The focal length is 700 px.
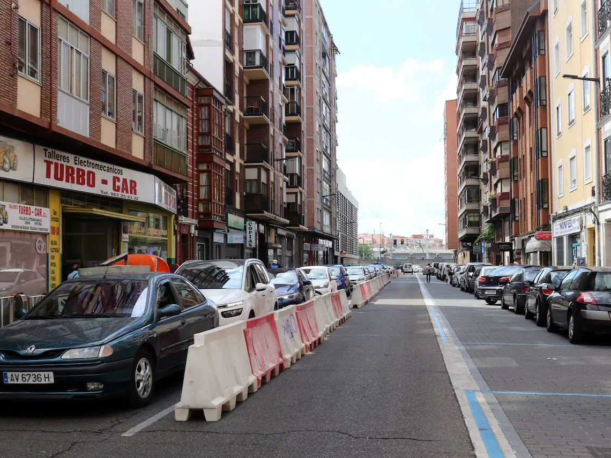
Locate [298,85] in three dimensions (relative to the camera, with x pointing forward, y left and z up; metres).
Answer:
(58.05, 0.55, 11.88)

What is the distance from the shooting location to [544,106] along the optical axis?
38328 mm

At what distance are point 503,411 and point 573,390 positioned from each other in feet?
5.64

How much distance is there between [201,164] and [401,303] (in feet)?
40.2

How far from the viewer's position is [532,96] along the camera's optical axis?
41168 mm

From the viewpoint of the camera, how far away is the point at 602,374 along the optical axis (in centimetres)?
948

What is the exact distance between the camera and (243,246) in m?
40.8

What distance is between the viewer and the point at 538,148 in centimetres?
3911

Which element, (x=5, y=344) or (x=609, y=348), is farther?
(x=609, y=348)

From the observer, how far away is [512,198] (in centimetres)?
4896

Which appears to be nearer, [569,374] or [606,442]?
[606,442]

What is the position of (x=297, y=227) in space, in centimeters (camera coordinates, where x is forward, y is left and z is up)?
(5565, 66, 13)

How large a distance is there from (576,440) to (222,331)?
3.50m

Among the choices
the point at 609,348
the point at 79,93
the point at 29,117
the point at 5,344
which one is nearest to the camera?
the point at 5,344

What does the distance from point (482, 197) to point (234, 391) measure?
2858 inches

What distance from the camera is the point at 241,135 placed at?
41858 mm

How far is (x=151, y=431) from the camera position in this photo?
627 cm

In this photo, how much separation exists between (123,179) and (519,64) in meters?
32.1

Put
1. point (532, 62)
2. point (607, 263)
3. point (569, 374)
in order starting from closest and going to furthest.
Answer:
point (569, 374) < point (607, 263) < point (532, 62)

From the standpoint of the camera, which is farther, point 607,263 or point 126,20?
point 607,263

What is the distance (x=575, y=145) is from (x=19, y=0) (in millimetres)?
24570

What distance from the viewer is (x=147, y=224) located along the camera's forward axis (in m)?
24.8

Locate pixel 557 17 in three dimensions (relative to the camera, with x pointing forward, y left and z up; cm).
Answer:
(3506, -1265, 1062)
